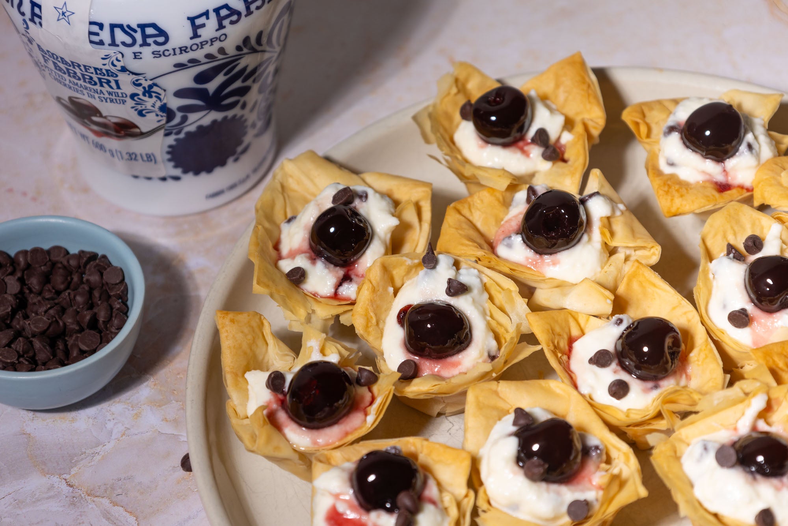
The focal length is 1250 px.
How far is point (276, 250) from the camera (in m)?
0.38
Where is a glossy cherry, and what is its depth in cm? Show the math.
Position in the image: (384, 479)
Endpoints: (353, 487), (420, 471)
Span in the image = √((420 - 353)² + (487 - 471)²) = 69 px
True span ≈ 1.8 cm
Depth = focal length × true span / span in the image = 1250 × 1.8 / 69 = 32.6 cm
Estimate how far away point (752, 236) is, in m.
0.37
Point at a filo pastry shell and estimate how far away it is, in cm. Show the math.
Position in the image: (549, 292)
Endpoints: (440, 227), (653, 264)
Span in the image = √((653 - 440)² + (264 - 227)²) = 216 px
True span ≈ 6.5 cm
Depth = focal length × true span / span in the image = 1250 × 6.5 / 216 = 37.6 cm
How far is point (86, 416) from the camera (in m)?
0.39
